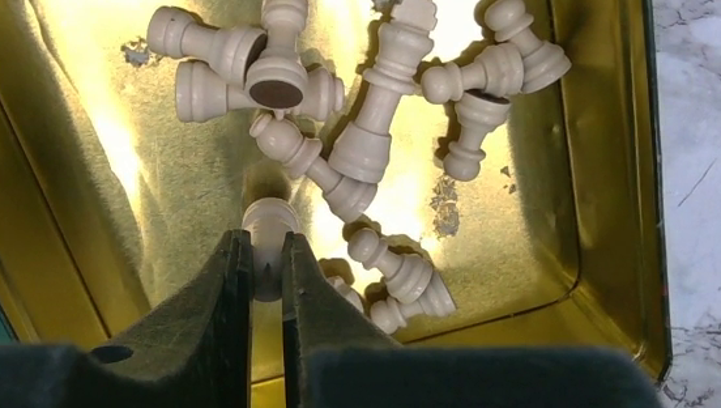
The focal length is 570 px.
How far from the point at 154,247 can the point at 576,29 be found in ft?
0.482

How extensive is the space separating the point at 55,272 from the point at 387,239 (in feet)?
0.354

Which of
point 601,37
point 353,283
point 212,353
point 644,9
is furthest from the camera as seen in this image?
point 353,283

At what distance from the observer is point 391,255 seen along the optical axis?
19.1 cm

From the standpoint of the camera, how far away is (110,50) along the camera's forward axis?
0.524 feet

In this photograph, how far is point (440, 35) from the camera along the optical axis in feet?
0.572

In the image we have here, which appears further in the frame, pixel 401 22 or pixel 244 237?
pixel 401 22

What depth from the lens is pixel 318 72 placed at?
16.2 centimetres

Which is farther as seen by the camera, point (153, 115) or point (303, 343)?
point (153, 115)

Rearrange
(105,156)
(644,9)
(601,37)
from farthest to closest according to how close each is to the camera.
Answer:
(105,156) → (601,37) → (644,9)

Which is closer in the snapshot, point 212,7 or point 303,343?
point 303,343

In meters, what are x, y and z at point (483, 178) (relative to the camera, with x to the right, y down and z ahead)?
(0.040, -0.009, 0.195)

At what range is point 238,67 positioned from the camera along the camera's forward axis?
14.6cm

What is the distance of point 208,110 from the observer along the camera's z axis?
0.156 meters

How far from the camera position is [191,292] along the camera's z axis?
9.7cm

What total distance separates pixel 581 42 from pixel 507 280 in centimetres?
8.7

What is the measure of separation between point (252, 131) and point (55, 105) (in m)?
0.062

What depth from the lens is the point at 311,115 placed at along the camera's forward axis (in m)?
0.165

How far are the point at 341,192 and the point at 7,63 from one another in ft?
0.354

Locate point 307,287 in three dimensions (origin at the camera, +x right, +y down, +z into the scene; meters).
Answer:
(-0.010, 0.015, 0.101)

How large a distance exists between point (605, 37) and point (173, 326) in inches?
5.00

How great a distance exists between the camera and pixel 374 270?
20.0 centimetres

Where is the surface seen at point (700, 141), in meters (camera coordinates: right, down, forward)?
(0.115, -0.022, 0.207)
